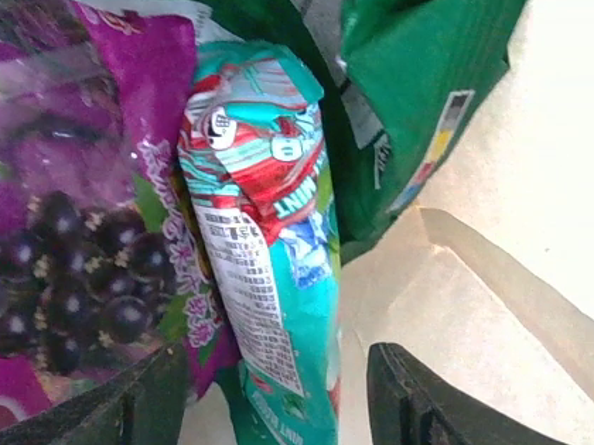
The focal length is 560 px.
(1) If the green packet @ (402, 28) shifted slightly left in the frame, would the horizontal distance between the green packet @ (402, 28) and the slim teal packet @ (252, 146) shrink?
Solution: yes
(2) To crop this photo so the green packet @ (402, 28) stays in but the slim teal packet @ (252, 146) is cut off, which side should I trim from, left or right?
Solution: left
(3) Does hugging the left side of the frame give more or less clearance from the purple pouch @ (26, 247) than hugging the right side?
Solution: less
